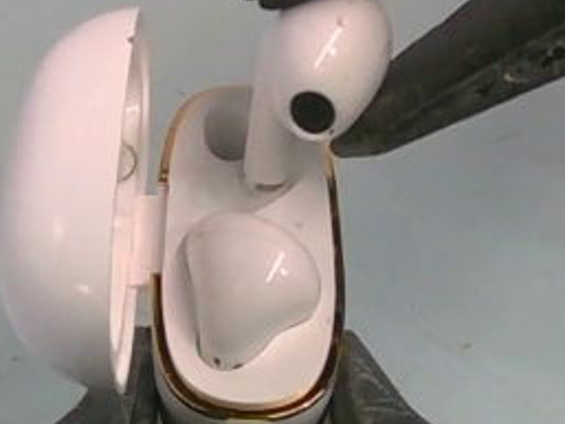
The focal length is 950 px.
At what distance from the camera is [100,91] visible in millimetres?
109

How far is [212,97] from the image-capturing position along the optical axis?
0.13m

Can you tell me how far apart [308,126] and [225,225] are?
15mm

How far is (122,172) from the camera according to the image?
0.11m

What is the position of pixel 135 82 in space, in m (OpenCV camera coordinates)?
(-0.018, -0.016, 0.116)

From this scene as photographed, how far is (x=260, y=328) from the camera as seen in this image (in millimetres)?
106

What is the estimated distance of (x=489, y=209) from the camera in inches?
15.62

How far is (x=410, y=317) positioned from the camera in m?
0.36

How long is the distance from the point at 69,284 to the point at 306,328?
28 millimetres

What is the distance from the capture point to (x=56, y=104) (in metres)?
0.11

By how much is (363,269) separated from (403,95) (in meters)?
0.27

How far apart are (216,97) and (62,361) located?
42 mm

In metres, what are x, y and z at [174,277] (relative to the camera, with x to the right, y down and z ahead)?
(-0.013, 0.008, 0.111)

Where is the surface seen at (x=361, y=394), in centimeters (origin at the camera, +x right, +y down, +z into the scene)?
(0.9, 2.1, 11.0)

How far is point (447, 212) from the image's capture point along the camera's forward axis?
0.40 m

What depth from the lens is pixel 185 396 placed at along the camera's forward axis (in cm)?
10.5
